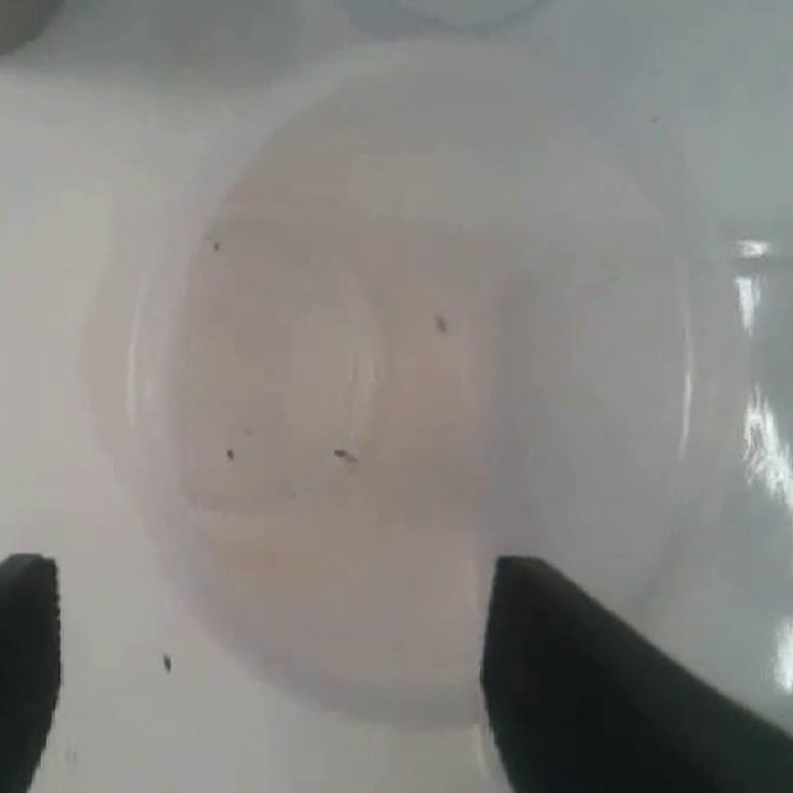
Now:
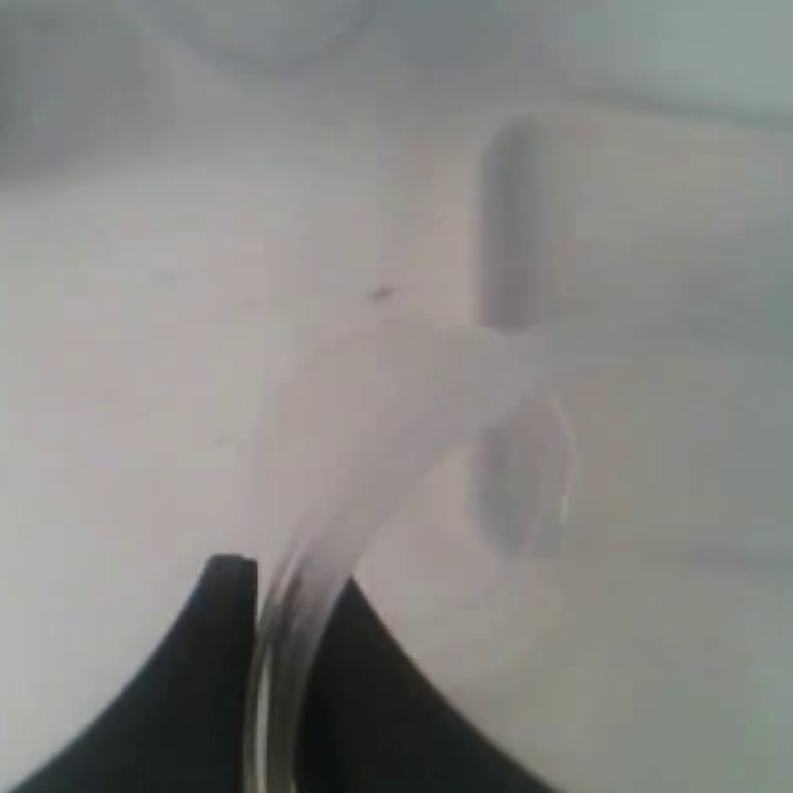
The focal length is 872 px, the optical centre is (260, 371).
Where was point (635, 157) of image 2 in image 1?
[668, 252]
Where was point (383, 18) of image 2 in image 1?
[461, 34]
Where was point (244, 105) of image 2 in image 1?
[299, 80]
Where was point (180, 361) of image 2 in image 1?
[162, 350]
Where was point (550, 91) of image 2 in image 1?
[604, 161]
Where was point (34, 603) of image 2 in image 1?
out of view
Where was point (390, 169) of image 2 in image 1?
[435, 196]
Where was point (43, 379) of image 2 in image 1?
out of view
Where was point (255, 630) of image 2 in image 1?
on the gripper
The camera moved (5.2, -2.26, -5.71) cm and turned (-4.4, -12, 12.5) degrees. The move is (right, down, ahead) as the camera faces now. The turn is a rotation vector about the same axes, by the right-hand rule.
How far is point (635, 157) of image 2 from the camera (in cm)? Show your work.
Same point in image 1: (668, 252)
Lens distortion: small
Corrected for the turn = (668, 252) rotated by (4.4, 12, -12.5) degrees = (877, 42)
Disparity in x = 877 - 635 = 242 px
Pixels from centre = 877 - 260 = 617 px
Depth = (focal length * move right - pixels from centre * move ahead) / disparity = (872 * 5.2 - 617 * (-5.71)) / 242 = (4534.4 - (-3523.07)) / 242 = 8057.47 / 242 = 33.3 cm
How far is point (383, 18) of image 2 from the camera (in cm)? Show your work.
Same point in image 1: (461, 34)
Lens distortion: small
Corrected for the turn = (461, 34) rotated by (4.4, 12, -12.5) degrees = (579, -132)
Disparity in x = 579 - 383 = 196 px
Pixels from centre = 579 - 260 = 319 px
Depth = (focal length * move right - pixels from centre * move ahead) / disparity = (872 * 5.2 - 319 * (-5.71)) / 196 = (4534.4 - (-1821.49)) / 196 = 6355.89 / 196 = 32.4 cm
